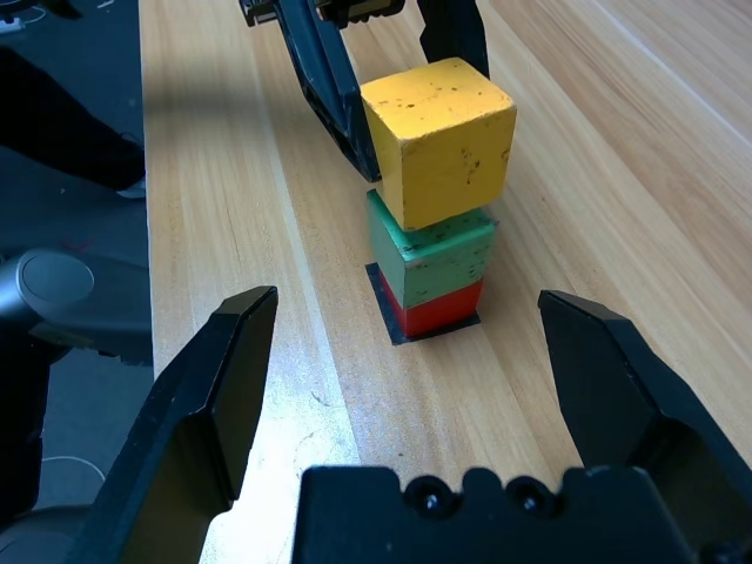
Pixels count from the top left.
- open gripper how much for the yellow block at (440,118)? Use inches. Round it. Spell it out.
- two inches
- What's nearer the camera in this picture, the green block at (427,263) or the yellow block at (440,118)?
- the yellow block
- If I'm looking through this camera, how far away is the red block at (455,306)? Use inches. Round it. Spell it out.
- nine inches
